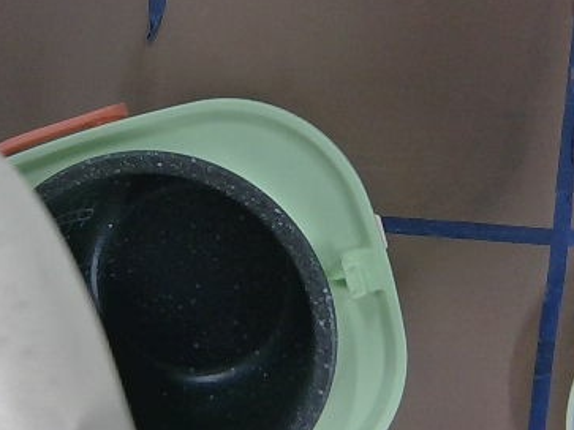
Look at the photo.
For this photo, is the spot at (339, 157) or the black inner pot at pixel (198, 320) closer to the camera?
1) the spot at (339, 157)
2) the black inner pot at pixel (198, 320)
1)
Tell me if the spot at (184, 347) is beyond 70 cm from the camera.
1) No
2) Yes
1)
